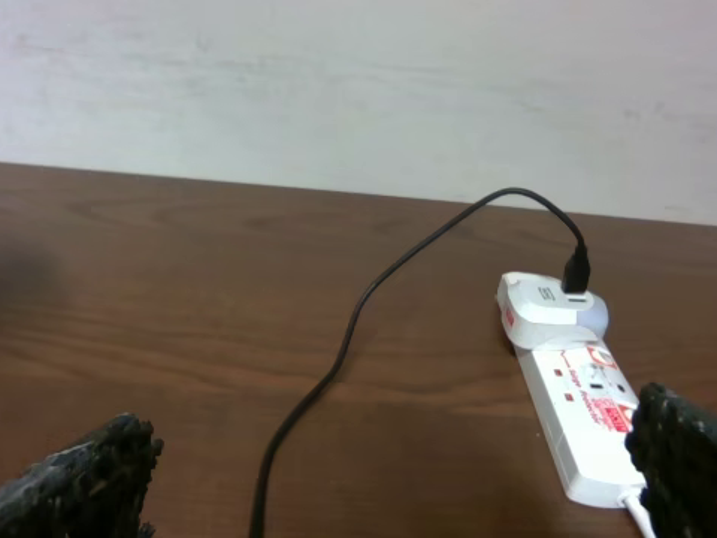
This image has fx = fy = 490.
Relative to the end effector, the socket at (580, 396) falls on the right.
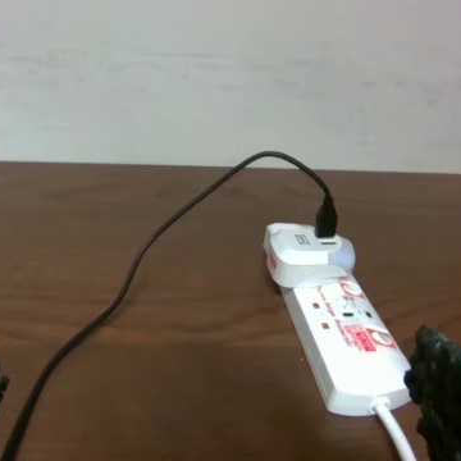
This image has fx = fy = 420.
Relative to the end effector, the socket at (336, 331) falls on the right.
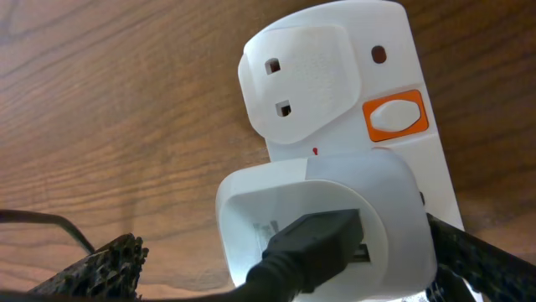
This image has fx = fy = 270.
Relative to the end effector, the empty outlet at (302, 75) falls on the right.
